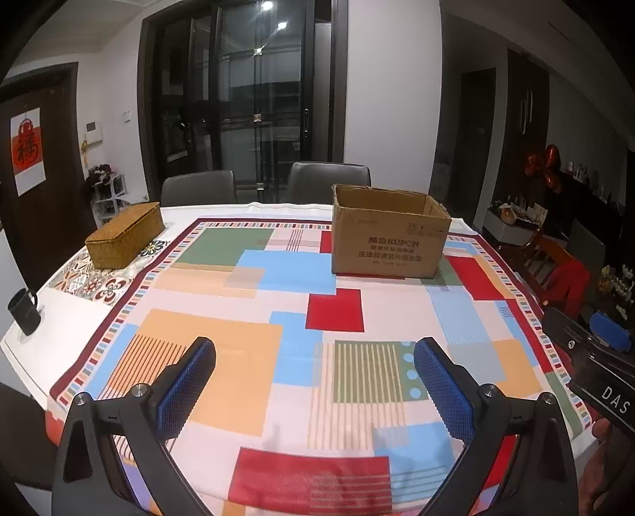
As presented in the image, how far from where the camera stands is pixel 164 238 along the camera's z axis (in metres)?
0.648

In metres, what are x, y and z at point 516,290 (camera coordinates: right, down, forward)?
(0.513, 0.052, 0.462)

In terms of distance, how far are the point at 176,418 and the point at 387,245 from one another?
0.450 m

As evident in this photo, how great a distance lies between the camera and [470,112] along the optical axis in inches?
89.73

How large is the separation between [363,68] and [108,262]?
1.551 m

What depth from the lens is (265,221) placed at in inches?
28.91

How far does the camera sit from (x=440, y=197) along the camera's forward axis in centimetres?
333.1

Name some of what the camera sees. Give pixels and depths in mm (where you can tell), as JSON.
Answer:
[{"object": "dark mug", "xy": [24, 312]}, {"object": "lidded wicker box", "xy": [125, 234], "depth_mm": 507}, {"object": "patterned tablecloth", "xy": [254, 286], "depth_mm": 471}, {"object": "open brown cardboard box", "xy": [389, 234], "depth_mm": 445}]

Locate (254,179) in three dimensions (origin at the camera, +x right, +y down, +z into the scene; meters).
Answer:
(-0.437, -0.657, 1.662)

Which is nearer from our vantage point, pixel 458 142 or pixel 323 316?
pixel 323 316

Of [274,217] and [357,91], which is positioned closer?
[274,217]

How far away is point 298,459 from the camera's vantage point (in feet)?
0.708

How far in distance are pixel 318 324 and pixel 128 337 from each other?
351 millimetres

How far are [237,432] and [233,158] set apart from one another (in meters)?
1.744

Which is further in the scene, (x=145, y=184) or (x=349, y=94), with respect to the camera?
(x=145, y=184)

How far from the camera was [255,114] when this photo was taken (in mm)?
1371

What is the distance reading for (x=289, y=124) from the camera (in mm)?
1404

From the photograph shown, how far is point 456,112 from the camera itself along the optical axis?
2.554 meters
